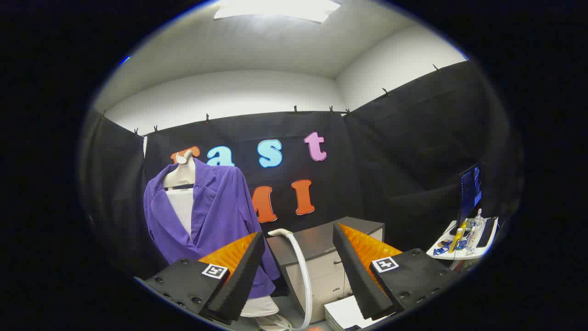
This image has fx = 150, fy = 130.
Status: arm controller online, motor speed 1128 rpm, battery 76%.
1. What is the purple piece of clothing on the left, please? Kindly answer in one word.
Jacket
2. depth from camera for the spot at x=328, y=229
About 2.6 feet
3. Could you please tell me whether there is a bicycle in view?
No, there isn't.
4. Say the depth of the white dummy near x=183, y=177.
About 1.4 feet
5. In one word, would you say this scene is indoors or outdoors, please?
Indoors
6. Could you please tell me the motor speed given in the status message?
The motor speed is 1128 rpm.
